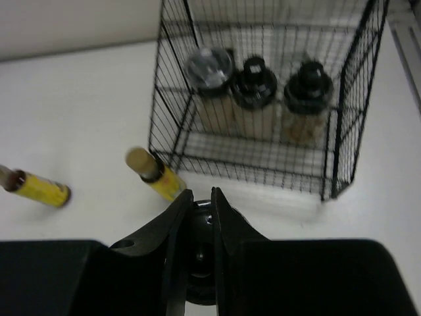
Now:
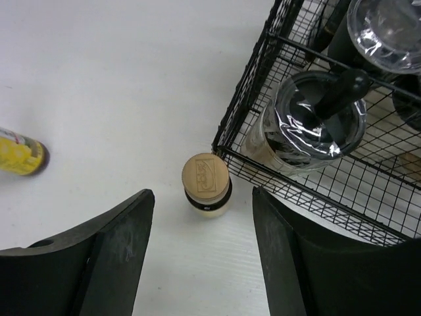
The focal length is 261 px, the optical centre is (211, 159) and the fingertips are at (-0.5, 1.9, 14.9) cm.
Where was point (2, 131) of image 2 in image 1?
[41, 178]
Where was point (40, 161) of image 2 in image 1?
[66, 195]
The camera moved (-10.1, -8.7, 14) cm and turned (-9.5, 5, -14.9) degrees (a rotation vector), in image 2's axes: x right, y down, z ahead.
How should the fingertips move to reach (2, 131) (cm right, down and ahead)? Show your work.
Same point in image 1: (41, 178)
Lens distortion: small
Corrected for the turn = (41, 178) rotated by (9.5, -5, 14.9) degrees = (10, 84)
Disparity in y = 84 − 131 = -47 px
Pixels from centre = 84 − 159 = -75 px
Depth = (focal length × move down − pixels from centre × move ahead) ÷ disparity = (261 × (-8.7) − (-75) × 14) ÷ (-47) = (-2270.7 − (-1050)) ÷ (-47) = -1220.7 ÷ (-47) = 26.0 cm
Right of the camera ≈ -21.1 cm
Down from the camera ≈ -2.8 cm
Offset = (right, down, depth) − fingertips = (-21.1, -2.8, 26.0) − (-0.5, 1.9, 14.9) = (-20.6, -4.7, 11.1) cm
Would the fingertips close on that exact spot? no
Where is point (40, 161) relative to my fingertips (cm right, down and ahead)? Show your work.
Same point in image 1: (66, 195)
Lens distortion: small
Corrected for the turn = (66, 195) rotated by (9.5, -5, 14.9) degrees = (35, 109)
Disparity in y = 109 − 161 = -52 px
Pixels from centre = 109 − 159 = -50 px
Depth = (focal length × move down − pixels from centre × move ahead) ÷ disparity = (261 × (-8.7) − (-50) × 14) ÷ (-52) = (-2270.7 − (-700)) ÷ (-52) = -1570.7 ÷ (-52) = 30.2 cm
Right of the camera ≈ -20.1 cm
Down from the camera ≈ 0.2 cm
Offset = (right, down, depth) − fingertips = (-20.1, 0.2, 30.2) − (-0.5, 1.9, 14.9) = (-19.6, -1.7, 15.3) cm
Would the fingertips close on that exact spot? no
